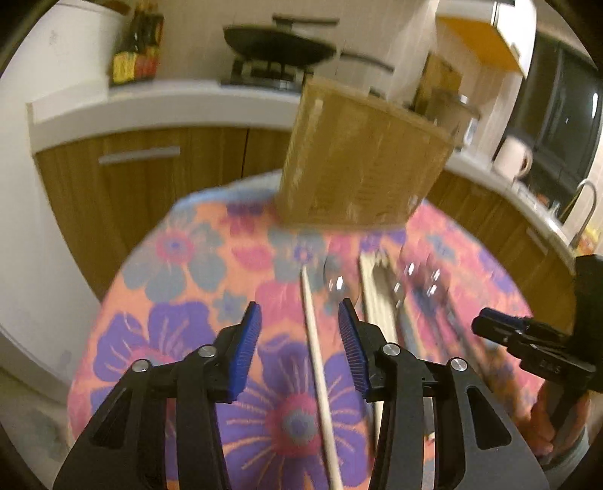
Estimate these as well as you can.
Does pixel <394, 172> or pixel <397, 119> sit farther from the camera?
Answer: Pixel <394, 172>
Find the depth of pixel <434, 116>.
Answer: Approximately 78.4 centimeters
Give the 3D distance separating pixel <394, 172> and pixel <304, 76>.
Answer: Approximately 52.8 centimeters
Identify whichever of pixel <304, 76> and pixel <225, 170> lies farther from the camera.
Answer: Pixel <304, 76>
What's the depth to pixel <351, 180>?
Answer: Approximately 21.1 centimeters
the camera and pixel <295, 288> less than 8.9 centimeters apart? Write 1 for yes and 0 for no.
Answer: 0
